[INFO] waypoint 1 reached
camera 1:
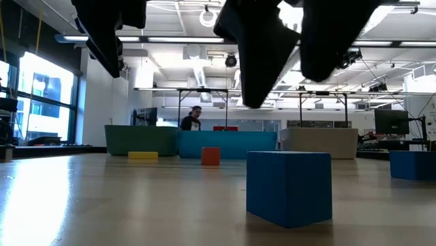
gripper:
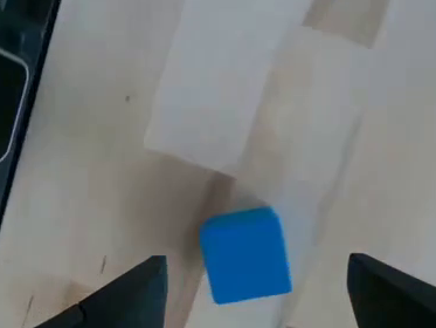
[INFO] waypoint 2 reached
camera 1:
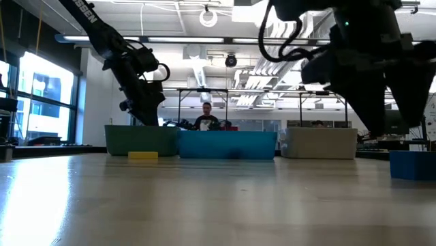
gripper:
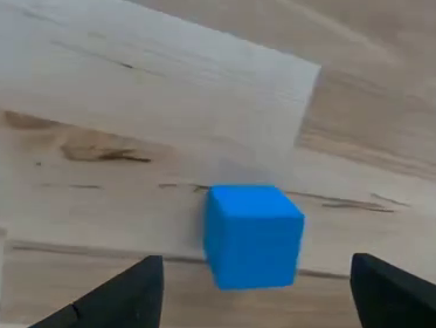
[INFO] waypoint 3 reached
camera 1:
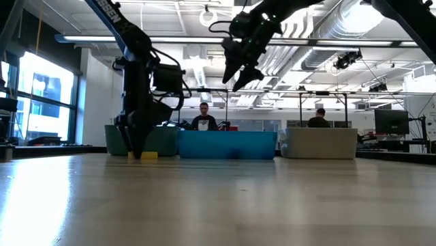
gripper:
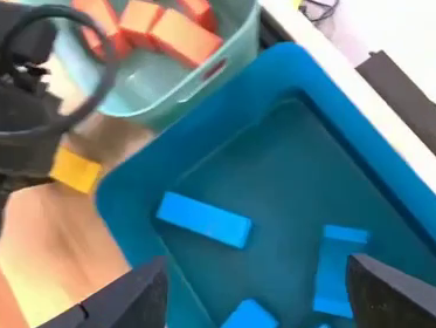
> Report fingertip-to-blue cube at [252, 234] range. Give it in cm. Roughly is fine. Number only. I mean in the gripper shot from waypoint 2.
3
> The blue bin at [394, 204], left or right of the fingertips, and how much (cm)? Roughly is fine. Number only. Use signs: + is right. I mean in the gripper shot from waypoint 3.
12
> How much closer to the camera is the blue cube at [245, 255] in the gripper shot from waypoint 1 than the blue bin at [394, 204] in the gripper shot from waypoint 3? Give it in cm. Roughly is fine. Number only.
14
